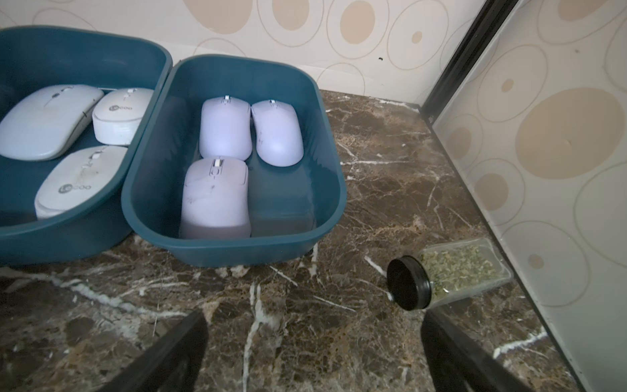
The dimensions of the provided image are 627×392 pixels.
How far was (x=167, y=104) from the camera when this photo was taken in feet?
0.701

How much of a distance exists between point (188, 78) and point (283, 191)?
16.7 cm

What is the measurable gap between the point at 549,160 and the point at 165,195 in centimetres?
44.6

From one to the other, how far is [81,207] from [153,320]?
89 mm

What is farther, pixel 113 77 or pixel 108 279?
pixel 113 77

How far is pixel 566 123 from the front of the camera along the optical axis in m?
0.273

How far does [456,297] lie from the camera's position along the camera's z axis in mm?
193

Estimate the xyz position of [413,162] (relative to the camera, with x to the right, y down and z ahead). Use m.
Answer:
(0.152, -0.048, 0.341)

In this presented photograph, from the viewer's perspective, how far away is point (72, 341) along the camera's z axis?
0.155 metres

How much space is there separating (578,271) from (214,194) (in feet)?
1.331

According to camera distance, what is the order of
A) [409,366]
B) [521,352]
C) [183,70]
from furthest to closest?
[183,70] > [521,352] > [409,366]

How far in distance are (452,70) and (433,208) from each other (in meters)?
0.276

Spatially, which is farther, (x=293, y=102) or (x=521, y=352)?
(x=293, y=102)

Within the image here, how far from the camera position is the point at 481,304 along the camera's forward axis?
0.230m

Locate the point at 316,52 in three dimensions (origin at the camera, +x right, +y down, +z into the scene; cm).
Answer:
(0.4, -24.0, 40.2)

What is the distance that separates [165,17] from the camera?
0.348 metres

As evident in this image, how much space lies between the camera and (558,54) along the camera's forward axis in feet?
0.922

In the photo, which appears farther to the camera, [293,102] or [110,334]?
[293,102]

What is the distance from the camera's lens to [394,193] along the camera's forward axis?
0.966 feet

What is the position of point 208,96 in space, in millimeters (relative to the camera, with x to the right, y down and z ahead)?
(-136, -120, 290)

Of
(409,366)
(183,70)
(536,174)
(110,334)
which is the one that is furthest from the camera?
(536,174)

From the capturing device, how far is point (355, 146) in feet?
1.095
